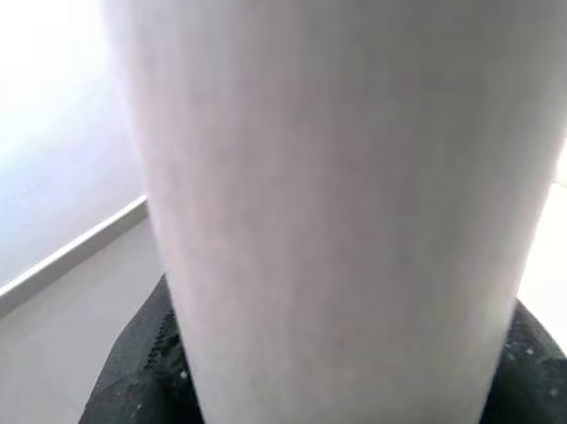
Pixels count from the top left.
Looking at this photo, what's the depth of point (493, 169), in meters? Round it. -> Depth: 0.05 m.
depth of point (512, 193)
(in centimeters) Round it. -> Looks like 5 cm.
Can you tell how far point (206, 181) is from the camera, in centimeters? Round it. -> Roughly 5 cm.
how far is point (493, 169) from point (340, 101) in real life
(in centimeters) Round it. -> About 2 cm.
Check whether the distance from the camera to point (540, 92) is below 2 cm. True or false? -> False
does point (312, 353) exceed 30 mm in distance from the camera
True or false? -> True
